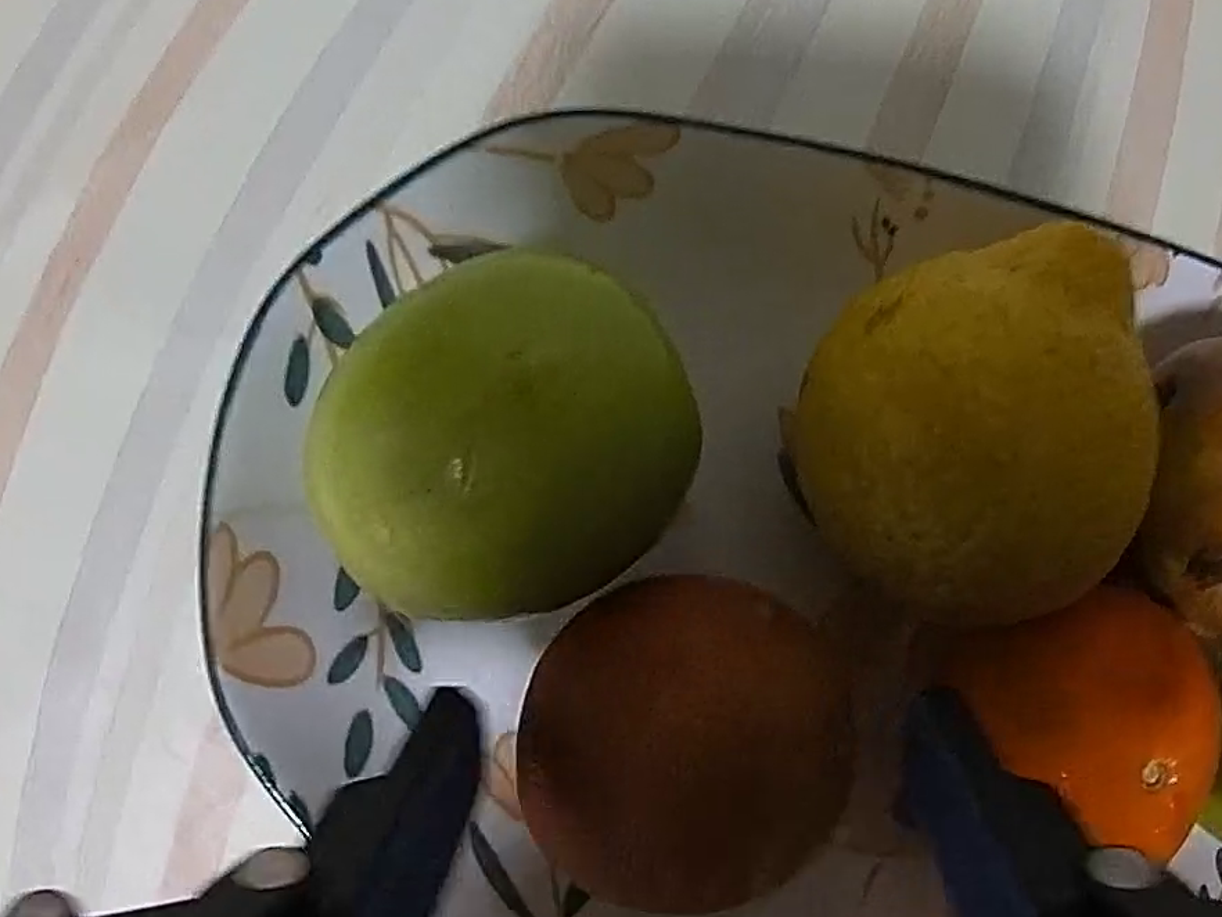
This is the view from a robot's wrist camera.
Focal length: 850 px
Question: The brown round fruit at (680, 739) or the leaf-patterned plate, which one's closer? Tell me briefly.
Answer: Should be the brown round fruit.

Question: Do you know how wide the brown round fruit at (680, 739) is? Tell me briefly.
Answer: 4.6 centimetres, roughly.

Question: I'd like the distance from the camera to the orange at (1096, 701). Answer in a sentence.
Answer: Its depth is about 12.4 centimetres.

